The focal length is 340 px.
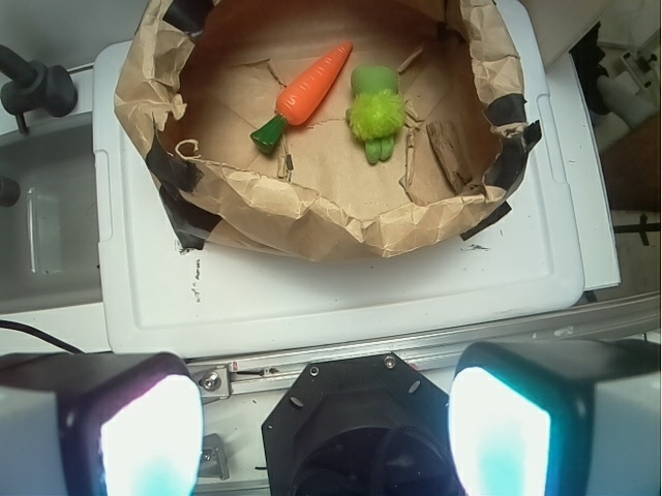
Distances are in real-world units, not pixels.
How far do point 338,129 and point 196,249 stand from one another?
170 millimetres

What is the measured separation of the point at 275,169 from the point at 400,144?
11.5 centimetres

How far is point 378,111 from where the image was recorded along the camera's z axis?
0.283 metres

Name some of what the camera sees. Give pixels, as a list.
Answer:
- carrot (313, 84)

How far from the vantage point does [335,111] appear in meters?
0.308

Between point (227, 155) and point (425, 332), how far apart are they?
23.9 cm

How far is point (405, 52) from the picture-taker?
1.008 feet

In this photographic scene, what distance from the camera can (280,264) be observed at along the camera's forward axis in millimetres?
311

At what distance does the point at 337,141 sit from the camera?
0.306 meters

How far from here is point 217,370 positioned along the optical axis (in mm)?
307

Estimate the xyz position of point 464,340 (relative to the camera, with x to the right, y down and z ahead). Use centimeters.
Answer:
(13.8, 8.0, 30.8)

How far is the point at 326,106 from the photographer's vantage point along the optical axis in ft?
1.013

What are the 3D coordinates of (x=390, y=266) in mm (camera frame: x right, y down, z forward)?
(69, 12, 311)

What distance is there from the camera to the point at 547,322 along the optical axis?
309 millimetres
